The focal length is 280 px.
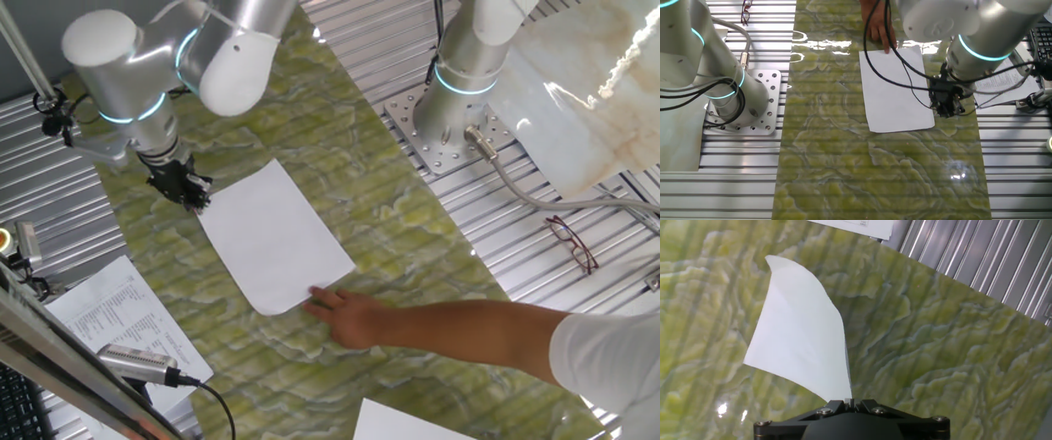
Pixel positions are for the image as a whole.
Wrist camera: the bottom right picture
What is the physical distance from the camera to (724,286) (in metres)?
0.448

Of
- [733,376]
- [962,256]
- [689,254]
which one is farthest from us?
[962,256]

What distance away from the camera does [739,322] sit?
462 mm

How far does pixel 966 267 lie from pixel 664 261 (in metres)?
0.511

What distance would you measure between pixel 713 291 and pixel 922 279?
0.358 m

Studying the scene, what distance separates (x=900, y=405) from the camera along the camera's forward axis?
21.66 inches

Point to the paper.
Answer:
(797,336)

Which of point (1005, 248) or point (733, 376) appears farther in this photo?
point (1005, 248)

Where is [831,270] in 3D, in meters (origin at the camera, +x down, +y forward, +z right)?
(-0.099, 0.476, -0.046)

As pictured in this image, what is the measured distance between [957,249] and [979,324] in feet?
0.511

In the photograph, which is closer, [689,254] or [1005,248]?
[689,254]

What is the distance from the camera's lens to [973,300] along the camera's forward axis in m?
0.539

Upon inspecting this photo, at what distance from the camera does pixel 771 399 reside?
497 millimetres

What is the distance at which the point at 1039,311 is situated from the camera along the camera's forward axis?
22.63 inches

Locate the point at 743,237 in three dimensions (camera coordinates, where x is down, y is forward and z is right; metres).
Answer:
(-0.142, 0.440, -0.181)

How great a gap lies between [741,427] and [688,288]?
0.254 metres

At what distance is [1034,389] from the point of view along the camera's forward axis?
1.995ft

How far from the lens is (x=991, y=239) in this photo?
0.526 meters
